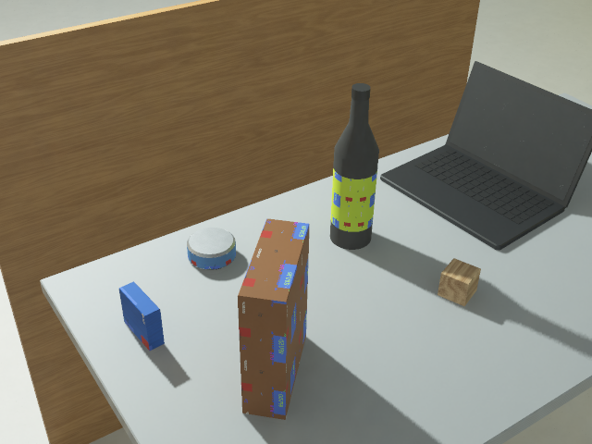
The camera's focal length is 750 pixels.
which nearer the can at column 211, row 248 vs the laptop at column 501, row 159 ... can
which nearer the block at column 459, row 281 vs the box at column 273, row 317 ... box
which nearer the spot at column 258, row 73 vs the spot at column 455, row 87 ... spot at column 258, row 73
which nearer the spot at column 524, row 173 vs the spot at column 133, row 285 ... spot at column 133, row 285
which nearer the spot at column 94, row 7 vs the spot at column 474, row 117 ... spot at column 474, row 117
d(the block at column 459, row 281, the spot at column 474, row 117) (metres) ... 0.49
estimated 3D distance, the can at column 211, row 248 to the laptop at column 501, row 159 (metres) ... 0.64
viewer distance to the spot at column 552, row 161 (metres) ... 1.46
